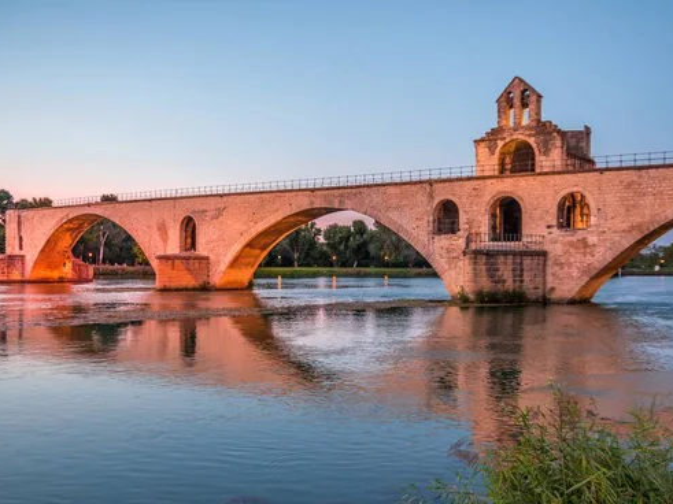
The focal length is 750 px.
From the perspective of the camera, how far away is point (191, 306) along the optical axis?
3345 cm

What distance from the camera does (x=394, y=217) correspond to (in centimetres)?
3929

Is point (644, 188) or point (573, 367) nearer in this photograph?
point (573, 367)

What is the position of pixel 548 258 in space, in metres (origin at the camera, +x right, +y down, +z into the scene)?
(9.53, 0.28, 33.16)

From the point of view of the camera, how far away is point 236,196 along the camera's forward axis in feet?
160

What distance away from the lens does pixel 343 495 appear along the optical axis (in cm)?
693

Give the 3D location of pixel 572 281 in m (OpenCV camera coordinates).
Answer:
(10.46, 1.31, 32.75)

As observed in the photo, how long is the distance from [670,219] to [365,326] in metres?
14.2

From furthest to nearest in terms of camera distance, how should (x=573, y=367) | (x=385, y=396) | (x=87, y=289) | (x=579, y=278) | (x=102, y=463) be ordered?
(x=87, y=289), (x=579, y=278), (x=573, y=367), (x=385, y=396), (x=102, y=463)

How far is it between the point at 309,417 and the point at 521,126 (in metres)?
30.1

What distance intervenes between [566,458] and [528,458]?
0.89ft

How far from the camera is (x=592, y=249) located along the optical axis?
31916mm

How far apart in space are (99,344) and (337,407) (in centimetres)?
977

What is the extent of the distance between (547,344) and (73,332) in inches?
516

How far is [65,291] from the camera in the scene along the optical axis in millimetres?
49295

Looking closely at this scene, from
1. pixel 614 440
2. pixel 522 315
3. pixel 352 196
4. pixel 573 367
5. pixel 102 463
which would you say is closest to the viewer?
pixel 614 440

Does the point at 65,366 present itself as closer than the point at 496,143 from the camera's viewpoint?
Yes

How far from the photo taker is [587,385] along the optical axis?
40.3 feet

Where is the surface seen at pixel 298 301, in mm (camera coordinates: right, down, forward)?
(-1887, 2469, 36941)

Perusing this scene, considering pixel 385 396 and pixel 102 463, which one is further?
pixel 385 396

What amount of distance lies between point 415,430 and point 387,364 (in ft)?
19.0

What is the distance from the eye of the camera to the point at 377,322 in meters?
25.3

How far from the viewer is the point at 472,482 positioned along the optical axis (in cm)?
703
